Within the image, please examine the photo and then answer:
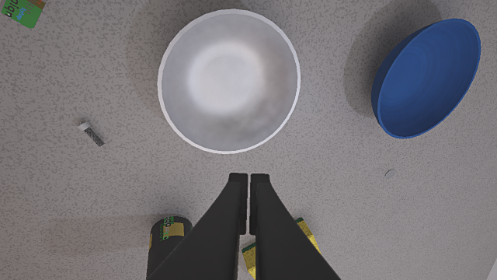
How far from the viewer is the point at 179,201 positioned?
292mm

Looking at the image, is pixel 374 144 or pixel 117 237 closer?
pixel 117 237

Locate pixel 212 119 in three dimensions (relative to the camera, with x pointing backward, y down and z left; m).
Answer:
(-0.244, -0.022, 0.037)

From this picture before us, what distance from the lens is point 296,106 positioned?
0.901 feet

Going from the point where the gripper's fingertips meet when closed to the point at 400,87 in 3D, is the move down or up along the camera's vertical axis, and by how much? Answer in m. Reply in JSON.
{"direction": "up", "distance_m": 0.087}

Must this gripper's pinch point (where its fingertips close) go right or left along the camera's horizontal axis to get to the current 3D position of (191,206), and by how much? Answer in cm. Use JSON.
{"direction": "left", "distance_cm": 7.3}

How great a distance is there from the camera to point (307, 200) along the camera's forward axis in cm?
36.0

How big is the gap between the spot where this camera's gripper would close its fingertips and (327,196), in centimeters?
30.3

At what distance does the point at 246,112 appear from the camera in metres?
0.252

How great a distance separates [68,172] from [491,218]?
0.908 meters

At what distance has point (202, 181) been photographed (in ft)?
0.942

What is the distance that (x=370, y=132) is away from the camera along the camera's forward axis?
0.330 meters

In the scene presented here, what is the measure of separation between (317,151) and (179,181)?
0.186m

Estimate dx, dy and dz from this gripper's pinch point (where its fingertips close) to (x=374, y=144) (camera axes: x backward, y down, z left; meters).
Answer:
(-0.241, -0.011, -0.187)

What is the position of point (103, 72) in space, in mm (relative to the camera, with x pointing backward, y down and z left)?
(-203, -59, 127)

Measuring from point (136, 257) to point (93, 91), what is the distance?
229 mm

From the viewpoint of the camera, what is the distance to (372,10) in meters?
0.245

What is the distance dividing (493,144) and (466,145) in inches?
2.99

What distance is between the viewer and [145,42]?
0.661 feet

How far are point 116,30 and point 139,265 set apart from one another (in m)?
0.298

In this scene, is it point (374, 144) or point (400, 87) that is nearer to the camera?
point (400, 87)

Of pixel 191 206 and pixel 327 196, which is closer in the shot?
pixel 191 206

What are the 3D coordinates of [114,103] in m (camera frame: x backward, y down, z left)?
(-0.217, -0.034, 0.125)

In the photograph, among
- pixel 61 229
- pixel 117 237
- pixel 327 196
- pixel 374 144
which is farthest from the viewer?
pixel 327 196

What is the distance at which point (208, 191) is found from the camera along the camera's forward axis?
0.976ft

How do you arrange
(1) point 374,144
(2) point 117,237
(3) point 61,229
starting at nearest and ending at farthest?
(3) point 61,229
(2) point 117,237
(1) point 374,144

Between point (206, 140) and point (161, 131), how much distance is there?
0.166 ft
